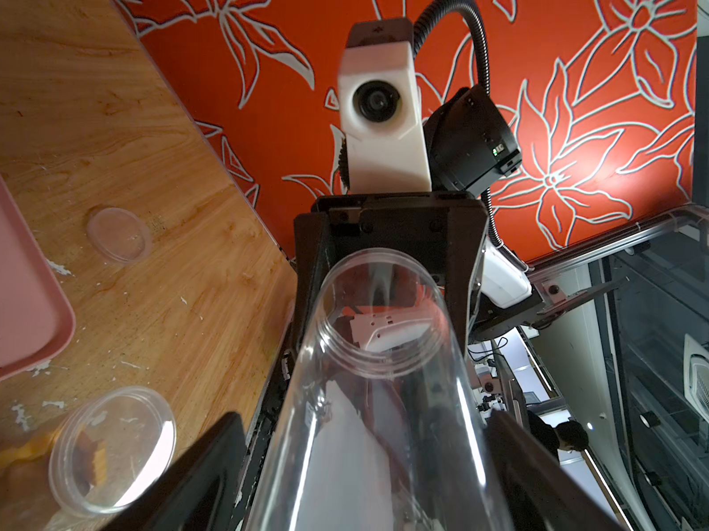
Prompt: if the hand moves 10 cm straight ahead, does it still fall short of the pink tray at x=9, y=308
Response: Yes

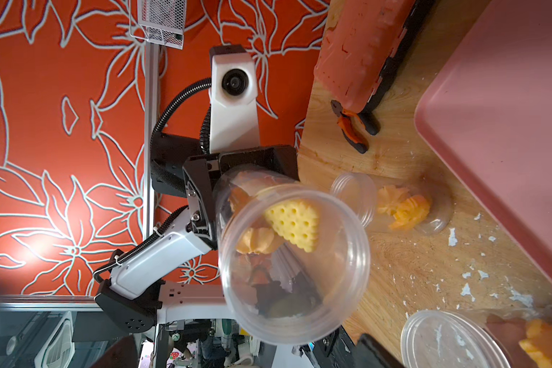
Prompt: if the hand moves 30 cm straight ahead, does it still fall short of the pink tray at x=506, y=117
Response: No

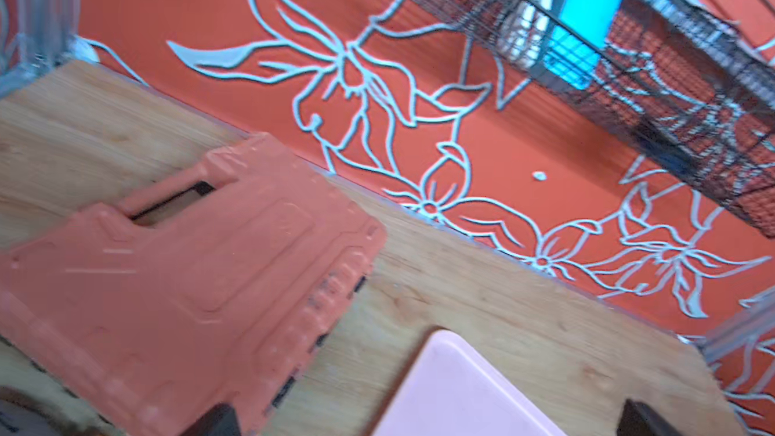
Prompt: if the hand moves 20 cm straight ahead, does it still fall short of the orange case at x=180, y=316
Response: No

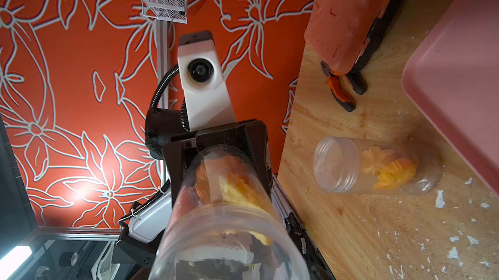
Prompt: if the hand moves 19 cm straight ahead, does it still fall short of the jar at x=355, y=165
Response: No

